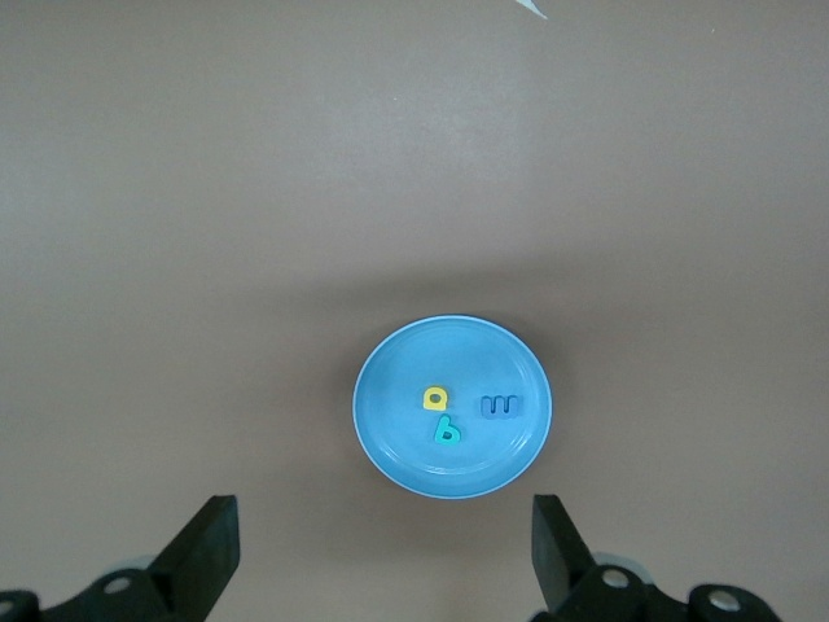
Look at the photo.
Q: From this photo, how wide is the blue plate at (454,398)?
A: 19.7 centimeters
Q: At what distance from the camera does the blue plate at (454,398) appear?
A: 51.5 centimeters
